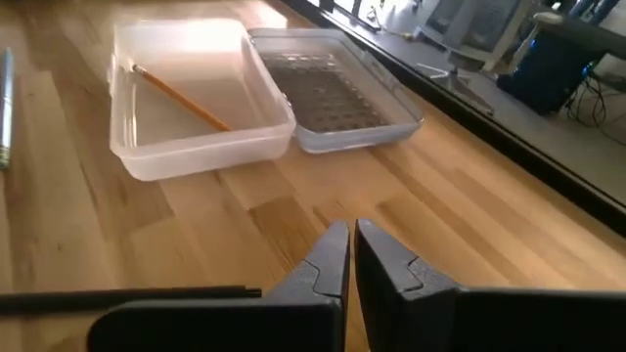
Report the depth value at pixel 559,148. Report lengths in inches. 79.6
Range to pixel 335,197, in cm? 26.0
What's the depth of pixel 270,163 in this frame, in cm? 27.5
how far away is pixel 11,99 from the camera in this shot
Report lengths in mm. 275
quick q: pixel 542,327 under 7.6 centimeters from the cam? Yep
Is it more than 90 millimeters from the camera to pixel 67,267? Yep
